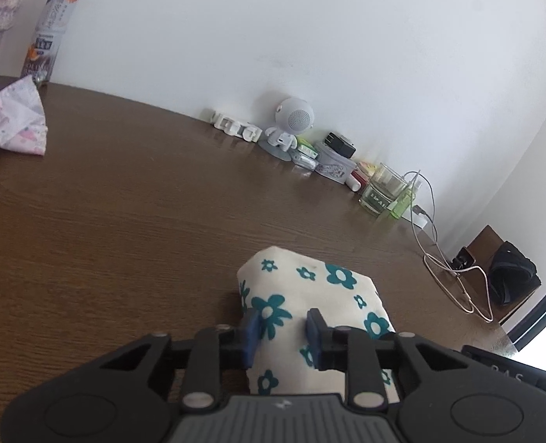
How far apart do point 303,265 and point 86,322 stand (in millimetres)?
150

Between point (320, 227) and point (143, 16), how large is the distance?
1.653ft

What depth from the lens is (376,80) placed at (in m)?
0.658

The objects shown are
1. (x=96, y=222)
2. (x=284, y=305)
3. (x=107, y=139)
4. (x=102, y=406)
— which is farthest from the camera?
(x=107, y=139)

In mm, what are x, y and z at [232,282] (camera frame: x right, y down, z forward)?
(-34, 51, 240)

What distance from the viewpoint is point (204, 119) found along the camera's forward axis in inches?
23.01

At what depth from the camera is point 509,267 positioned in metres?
0.900

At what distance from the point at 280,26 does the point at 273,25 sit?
0.016 metres

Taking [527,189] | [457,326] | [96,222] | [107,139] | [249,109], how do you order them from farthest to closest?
[527,189] > [249,109] > [457,326] > [107,139] > [96,222]

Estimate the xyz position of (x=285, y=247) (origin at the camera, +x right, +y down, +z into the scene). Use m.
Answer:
(0.015, 0.030, 0.332)

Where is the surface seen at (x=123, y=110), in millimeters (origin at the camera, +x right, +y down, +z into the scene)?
(-255, -195, 423)

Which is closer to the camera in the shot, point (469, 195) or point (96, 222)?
point (96, 222)

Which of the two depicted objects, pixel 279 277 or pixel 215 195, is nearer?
pixel 279 277

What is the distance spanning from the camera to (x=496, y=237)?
1064 mm

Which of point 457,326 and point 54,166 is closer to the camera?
point 54,166

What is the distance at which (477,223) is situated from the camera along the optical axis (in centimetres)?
133.1

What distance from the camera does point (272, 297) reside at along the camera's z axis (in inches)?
6.64

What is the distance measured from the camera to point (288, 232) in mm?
365

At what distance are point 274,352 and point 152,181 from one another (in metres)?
0.237

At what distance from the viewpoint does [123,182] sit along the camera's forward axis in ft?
0.890

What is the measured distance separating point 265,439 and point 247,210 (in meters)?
0.319

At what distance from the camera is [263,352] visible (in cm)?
14.4

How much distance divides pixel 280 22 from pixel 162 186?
0.442 m
